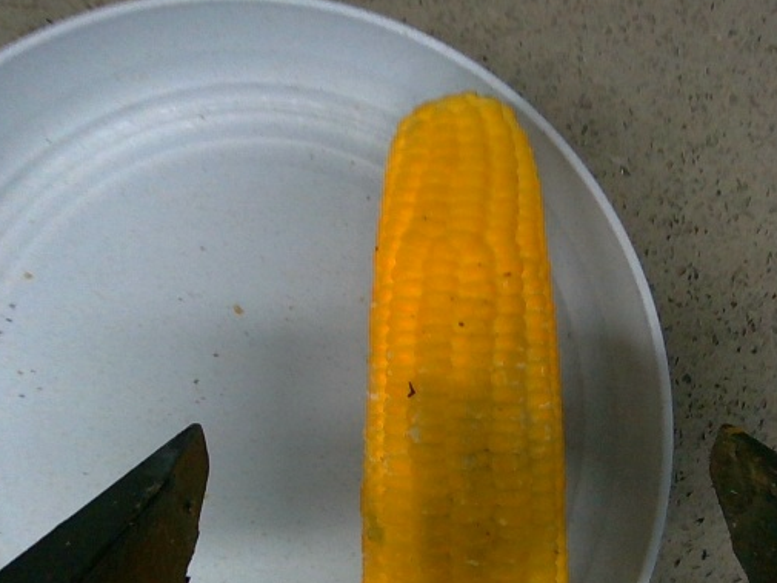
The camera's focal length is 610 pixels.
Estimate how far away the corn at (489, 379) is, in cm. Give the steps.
Actual span ≈ 4.3 cm
Endpoints: (370, 379), (559, 379)
Apparent span = 559 - 370 = 189 px
Distance from the camera = focal length × actual span / apparent span = 610 × 4.3 / 189 = 13.9 cm
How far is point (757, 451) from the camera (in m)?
0.09
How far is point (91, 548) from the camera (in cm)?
7.1
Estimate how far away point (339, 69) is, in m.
0.17
